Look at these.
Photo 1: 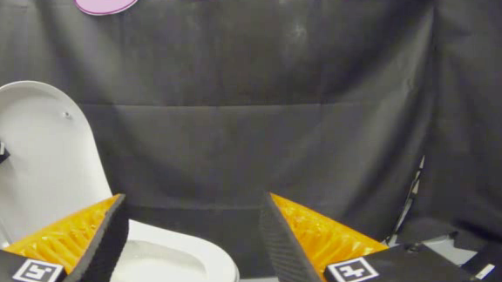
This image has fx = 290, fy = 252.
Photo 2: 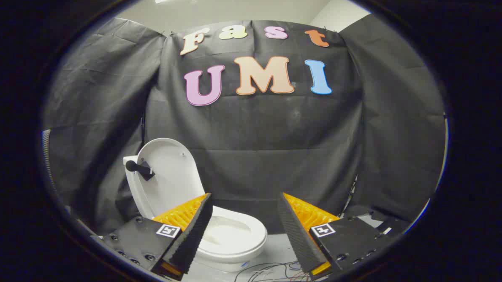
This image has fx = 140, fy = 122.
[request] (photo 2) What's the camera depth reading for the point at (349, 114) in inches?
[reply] about 30 in
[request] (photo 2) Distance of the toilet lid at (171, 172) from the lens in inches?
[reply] about 21 in
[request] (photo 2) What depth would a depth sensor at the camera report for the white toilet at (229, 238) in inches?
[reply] about 17 in
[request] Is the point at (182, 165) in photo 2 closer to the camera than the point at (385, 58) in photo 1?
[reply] yes
